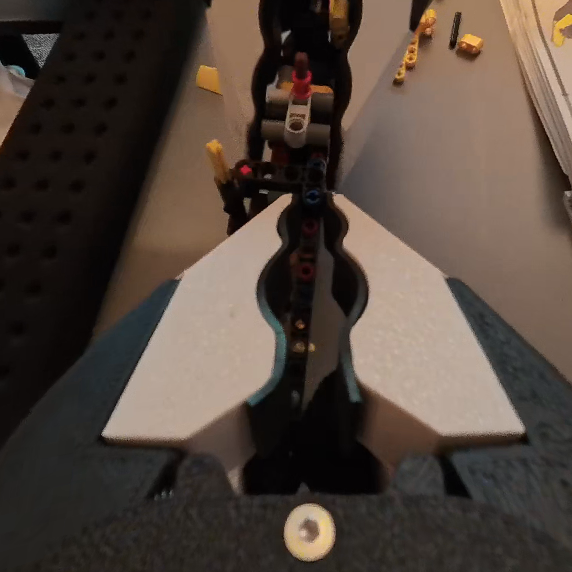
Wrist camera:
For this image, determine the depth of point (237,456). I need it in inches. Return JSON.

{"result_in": 3.0}

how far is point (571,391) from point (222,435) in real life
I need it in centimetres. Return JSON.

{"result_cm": 5.8}

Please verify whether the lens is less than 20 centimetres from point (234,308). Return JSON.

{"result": true}

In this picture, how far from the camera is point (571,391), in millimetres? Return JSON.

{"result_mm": 69}

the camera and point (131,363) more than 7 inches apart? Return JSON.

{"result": false}

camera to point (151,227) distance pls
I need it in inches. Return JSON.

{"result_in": 10.4}

